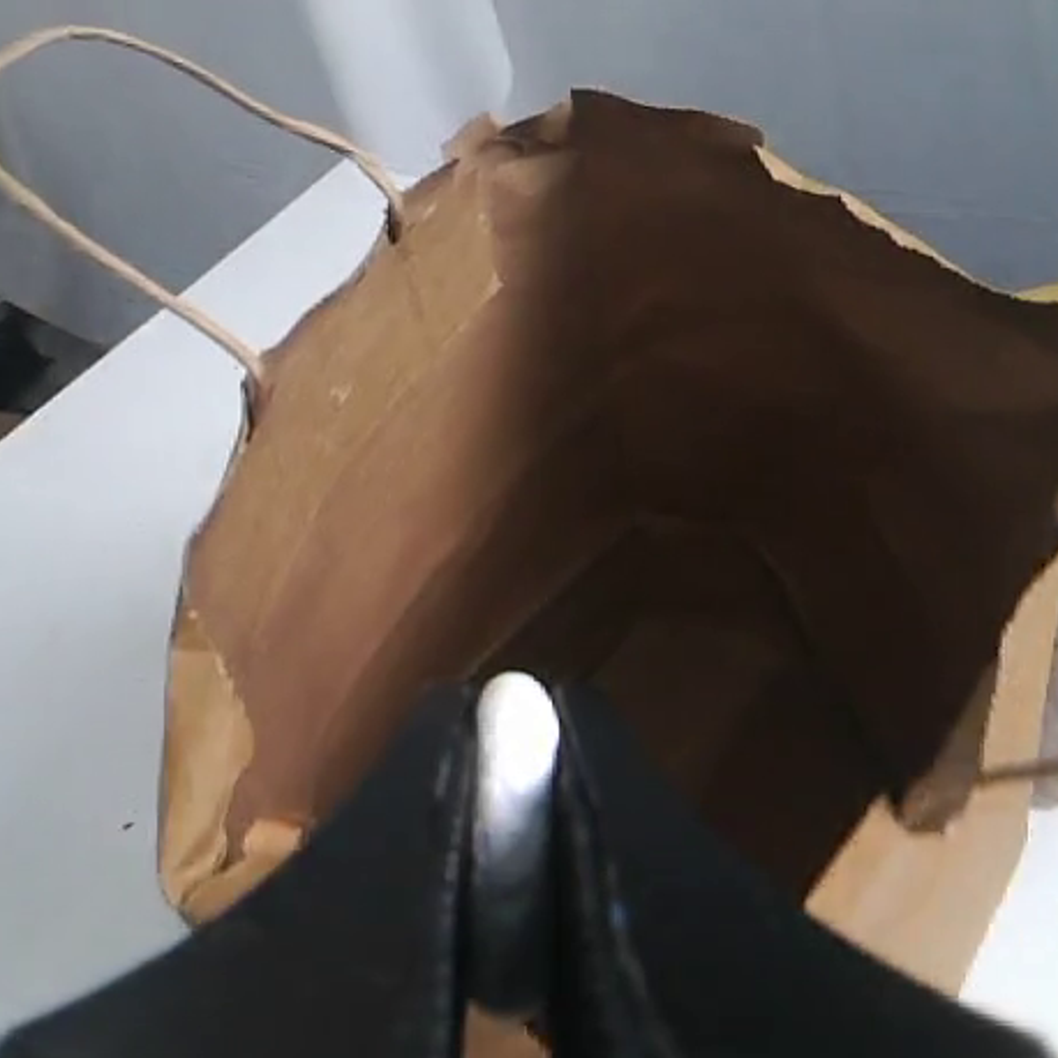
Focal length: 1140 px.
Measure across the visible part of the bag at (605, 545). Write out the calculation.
True size ~ 17.5 cm
Edge pixels: (228, 474), (1052, 630)
Size in the image = sqrt((1052 - 228)**2 + (630 - 474)**2) = 839 px
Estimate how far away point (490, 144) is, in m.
0.329
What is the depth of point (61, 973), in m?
0.484
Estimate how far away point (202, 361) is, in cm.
76.5
